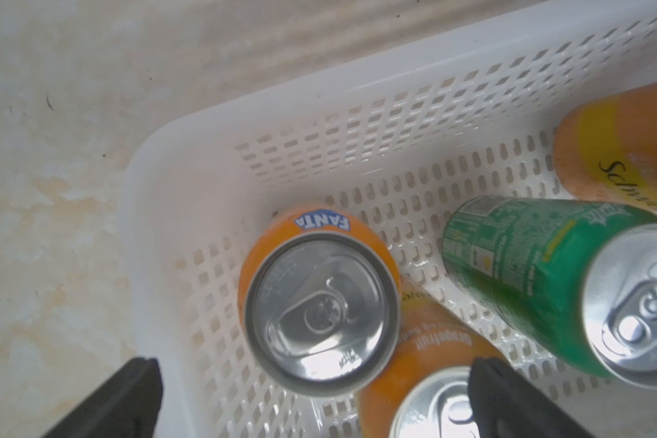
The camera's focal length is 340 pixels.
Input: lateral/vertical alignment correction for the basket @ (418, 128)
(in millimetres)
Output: right: 64 mm, up: 24 mm
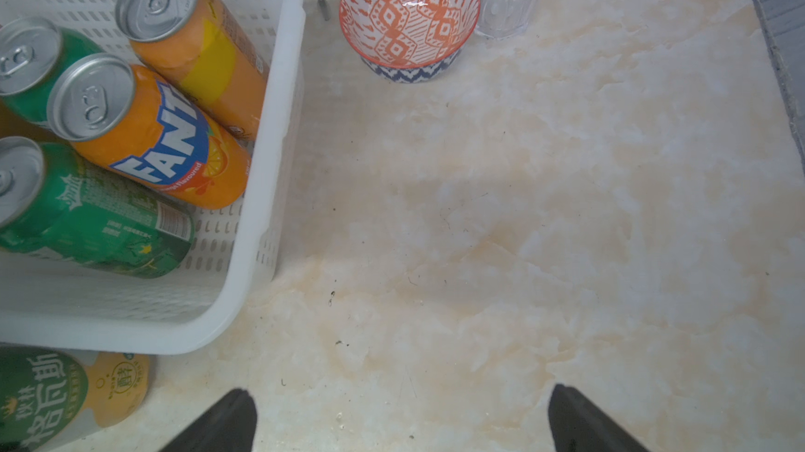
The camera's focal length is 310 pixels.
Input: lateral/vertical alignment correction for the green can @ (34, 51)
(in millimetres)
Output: left: 226 mm, up: 85 mm
